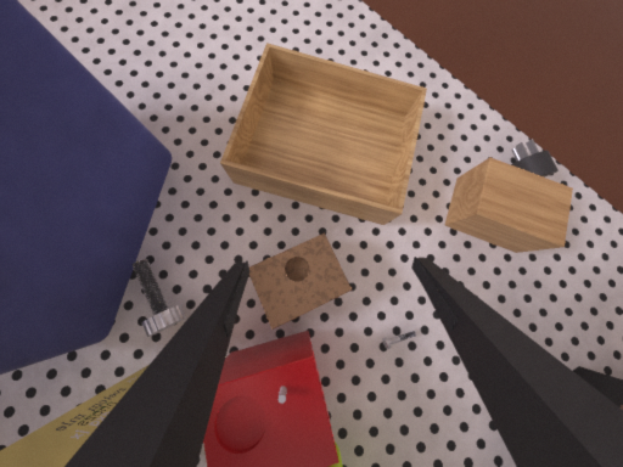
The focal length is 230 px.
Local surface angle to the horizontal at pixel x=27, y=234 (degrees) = 90
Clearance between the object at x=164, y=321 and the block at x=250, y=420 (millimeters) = 48
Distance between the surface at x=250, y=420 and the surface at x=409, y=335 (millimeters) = 146
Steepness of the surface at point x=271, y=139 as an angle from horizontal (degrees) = 0
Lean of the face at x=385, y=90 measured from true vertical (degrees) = 0
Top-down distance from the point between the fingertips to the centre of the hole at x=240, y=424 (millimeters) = 100
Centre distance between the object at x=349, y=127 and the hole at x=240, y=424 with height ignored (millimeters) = 225
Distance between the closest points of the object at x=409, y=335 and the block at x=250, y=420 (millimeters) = 64
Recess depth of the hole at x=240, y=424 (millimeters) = 3
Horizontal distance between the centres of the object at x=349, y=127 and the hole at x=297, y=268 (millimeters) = 132
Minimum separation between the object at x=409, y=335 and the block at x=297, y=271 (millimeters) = 59
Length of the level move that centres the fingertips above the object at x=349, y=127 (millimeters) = 130
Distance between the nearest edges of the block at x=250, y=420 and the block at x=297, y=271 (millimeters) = 18
